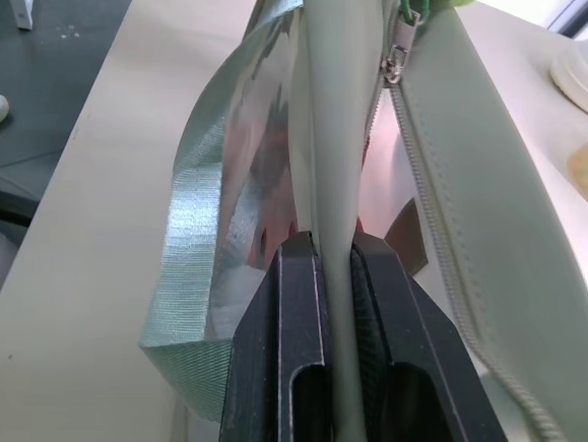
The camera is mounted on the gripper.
1. please estimate depth for pixel 468,307
In metres, please. A rough figure will do. Return JSON.
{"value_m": 0.09}
2. closer to camera: pixel 377,42 or pixel 1,350? Return JSON.
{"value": "pixel 377,42"}
3. Which one is more distant from the lens: pixel 342,365 or pixel 10,135? Return JSON.
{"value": "pixel 10,135"}
4. Camera-to-pixel 540,419 range (metres)? A rough figure will do. Return JSON.
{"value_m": 0.08}
5. What's the spatial distance between pixel 540,419 and pixel 1,350 (metres)? A rough figure will do. Return JSON.
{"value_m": 0.21}
